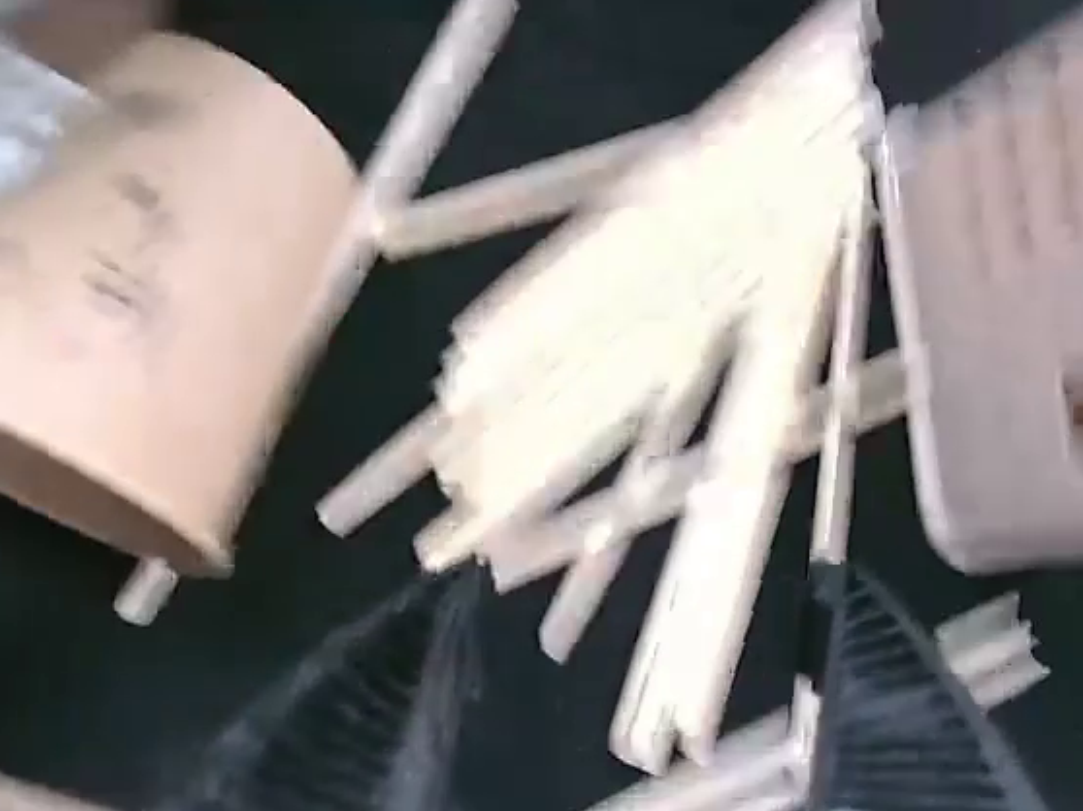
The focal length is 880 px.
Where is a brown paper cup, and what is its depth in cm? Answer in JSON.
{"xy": [134, 311], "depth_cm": 15.1}
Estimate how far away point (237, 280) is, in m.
0.17
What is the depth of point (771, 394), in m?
0.27
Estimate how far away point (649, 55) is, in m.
0.27
